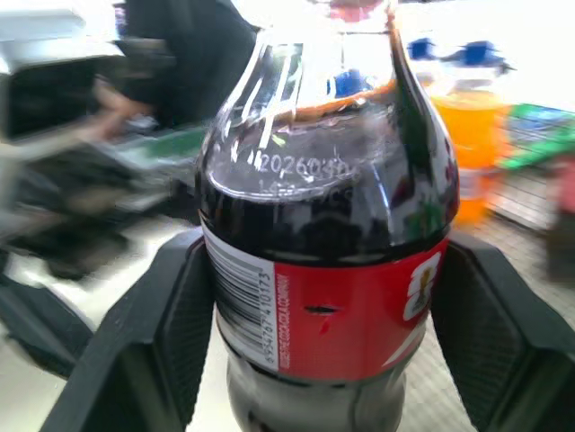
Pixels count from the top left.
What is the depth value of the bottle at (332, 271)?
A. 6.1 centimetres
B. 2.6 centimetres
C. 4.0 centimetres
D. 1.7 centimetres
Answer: A.
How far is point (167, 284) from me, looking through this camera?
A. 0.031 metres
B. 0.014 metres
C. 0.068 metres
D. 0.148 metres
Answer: C.
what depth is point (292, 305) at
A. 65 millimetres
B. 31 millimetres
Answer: A.
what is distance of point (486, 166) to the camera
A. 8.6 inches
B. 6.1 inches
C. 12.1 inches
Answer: C.
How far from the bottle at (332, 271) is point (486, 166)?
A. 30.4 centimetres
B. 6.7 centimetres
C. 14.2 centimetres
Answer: A.
